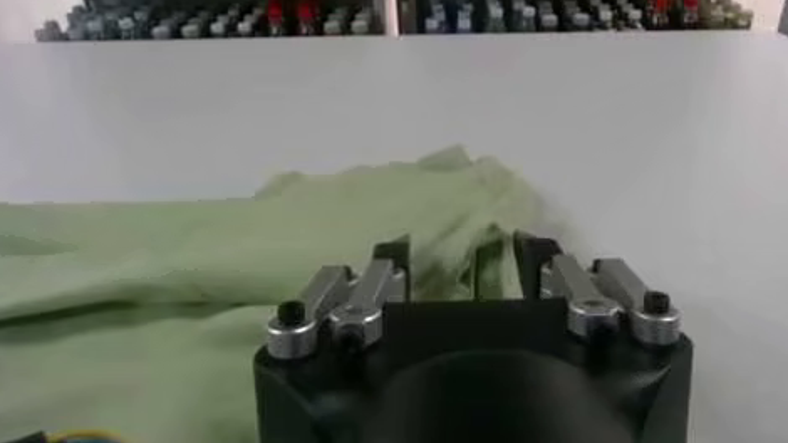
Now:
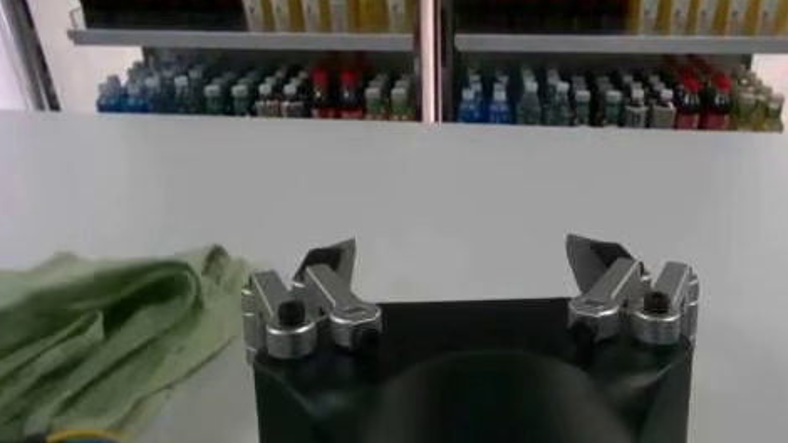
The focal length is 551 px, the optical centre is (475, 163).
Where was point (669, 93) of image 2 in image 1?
[637, 13]
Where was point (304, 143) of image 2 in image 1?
[248, 63]
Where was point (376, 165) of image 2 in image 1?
[325, 79]
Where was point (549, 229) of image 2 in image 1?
[507, 130]
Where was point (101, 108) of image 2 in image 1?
hidden
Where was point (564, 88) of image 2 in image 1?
[530, 12]
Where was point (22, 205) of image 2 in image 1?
out of view
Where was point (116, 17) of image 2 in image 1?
out of view
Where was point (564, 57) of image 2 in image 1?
out of view
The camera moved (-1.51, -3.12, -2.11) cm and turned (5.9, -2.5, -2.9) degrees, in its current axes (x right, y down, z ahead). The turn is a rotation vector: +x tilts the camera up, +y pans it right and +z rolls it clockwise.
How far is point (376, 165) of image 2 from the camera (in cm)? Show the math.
In image 1: (325, 79)
Lens distortion: small
Corrected for the turn = (325, 79) rotated by (-5.9, 2.5, 2.9) degrees = (355, 130)
Disparity in y = 130 - 165 = -35 px
Pixels from centre = 130 - 163 = -33 px
Depth = (focal length × move down - pixels from centre × move ahead) / disparity = (551 × (-3.12) - (-33) × (-2.11)) / (-35) = (-1719.12 - 69.63) / (-35) = -1788.75 / (-35) = 51.1 cm
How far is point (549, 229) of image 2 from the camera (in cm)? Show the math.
In image 1: (507, 130)
Lens distortion: small
Corrected for the turn = (507, 130) rotated by (-5.9, 2.5, 2.9) degrees = (531, 189)
Disparity in y = 189 - 229 = -40 px
Pixels from centre = 189 - 163 = 26 px
Depth = (focal length × move down - pixels from centre × move ahead) / disparity = (551 × (-3.12) - 26 × (-2.11)) / (-40) = (-1719.12 - (-54.86)) / (-40) = -1664.26 / (-40) = 41.6 cm
